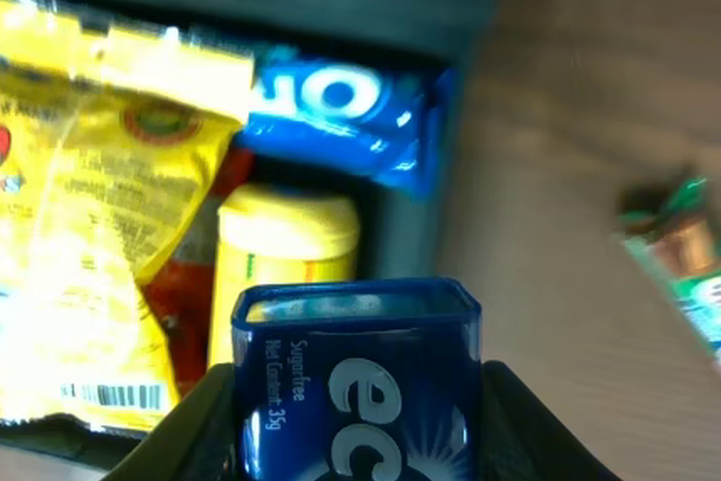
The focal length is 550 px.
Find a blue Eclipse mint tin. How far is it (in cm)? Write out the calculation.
Position in the image: (353, 350)
Opposite edges: (234, 394), (479, 394)
Apparent size = 479 − 234 = 245 px
Real size ≈ 3.8 cm
Distance from the camera = focal length × real size ÷ apparent size = 550 × 3.8 ÷ 245 = 8.5 cm
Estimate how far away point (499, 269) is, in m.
0.253
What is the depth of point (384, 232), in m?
0.255
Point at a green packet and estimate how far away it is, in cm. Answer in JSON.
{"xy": [676, 241], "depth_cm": 22.0}
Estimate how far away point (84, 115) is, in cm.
19.7
